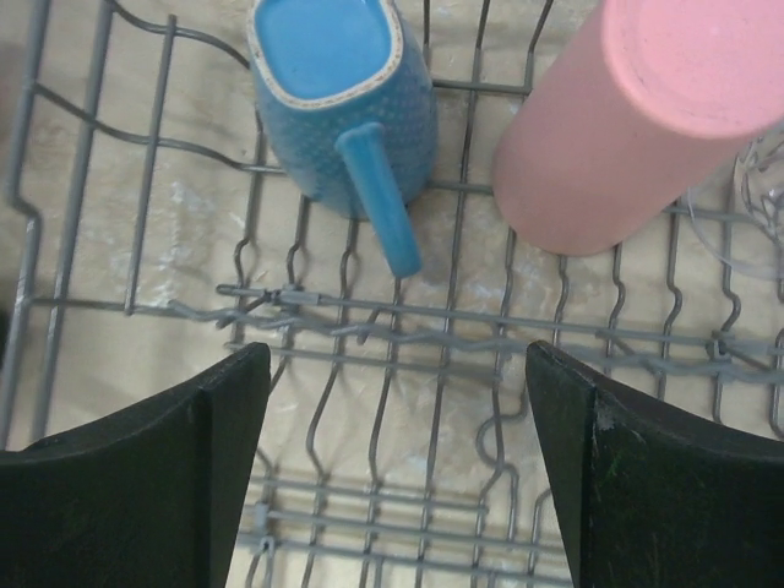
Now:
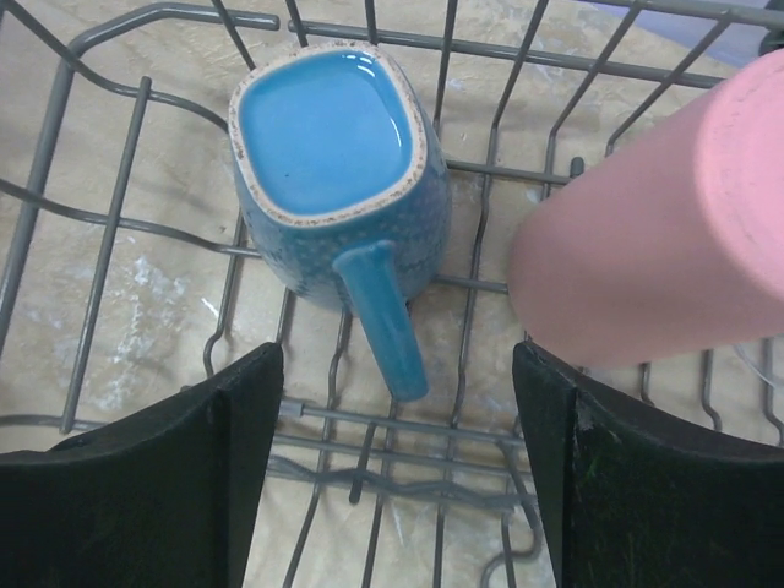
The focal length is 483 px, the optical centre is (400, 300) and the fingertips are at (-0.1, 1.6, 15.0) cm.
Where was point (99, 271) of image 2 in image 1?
[145, 189]
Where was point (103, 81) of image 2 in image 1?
[136, 20]
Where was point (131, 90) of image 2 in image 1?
[160, 27]
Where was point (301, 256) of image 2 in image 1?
[309, 139]
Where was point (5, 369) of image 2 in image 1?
[71, 280]
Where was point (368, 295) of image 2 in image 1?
[366, 174]
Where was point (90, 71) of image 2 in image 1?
[125, 11]
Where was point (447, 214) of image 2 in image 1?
[435, 124]
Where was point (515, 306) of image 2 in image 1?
[500, 206]
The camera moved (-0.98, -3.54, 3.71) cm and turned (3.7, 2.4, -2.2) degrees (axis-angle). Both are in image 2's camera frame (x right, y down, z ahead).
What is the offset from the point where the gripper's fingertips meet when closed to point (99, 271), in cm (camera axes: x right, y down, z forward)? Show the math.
Match in image 1: (145, 189)
Lens distortion: small
Corrected for the turn = (145, 189) rotated by (-3.7, -2.4, 2.2) degrees = (126, 209)
Shift in y = 209 − 271 = -62 px
Pixels from centre = 209 − 300 = -91 px
Depth = (focal length × move down − pixels from centre × move ahead) ÷ shift = (483 × (-3.54) − (-91) × 3.71) ÷ (-62) = (-1709.82 − (-337.61)) ÷ (-62) = -1372.21 ÷ (-62) = 22.1 cm
Right of the camera = (x − centre x) × depth ÷ focal length = (99 − 400) × 22.1 ÷ 483 = -13.8 cm
Down from the camera = (y − centre y) × depth ÷ focal length = (271 − 300) × 22.1 ÷ 483 = -1.3 cm
Offset = (right, down, depth) − fingertips = (-13.8, -1.3, 22.1) − (-0.1, 1.6, 15.0) = (-13.7, -2.9, 7.1) cm
Would the fingertips close on that exact spot? no
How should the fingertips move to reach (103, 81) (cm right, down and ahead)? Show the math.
Match in image 1: (136, 20)
Lens distortion: small
Corrected for the turn = (136, 20) rotated by (-3.7, -2.4, 2.2) degrees = (129, 44)
Shift in y = 44 − 81 = -37 px
Pixels from centre = 44 − 300 = -256 px
Depth = (focal length × move down − pixels from centre × move ahead) ÷ shift = (483 × (-3.54) − (-256) × 3.71) ÷ (-37) = (-1709.82 − (-949.76)) ÷ (-37) = -760.06 ÷ (-37) = 20.5 cm
Right of the camera ≈ -12.8 cm
Down from the camera ≈ -9.5 cm
Offset = (right, down, depth) − fingertips = (-12.8, -9.5, 20.5) − (-0.1, 1.6, 15.0) = (-12.7, -11.1, 5.5) cm
Would the fingertips close on that exact spot? no
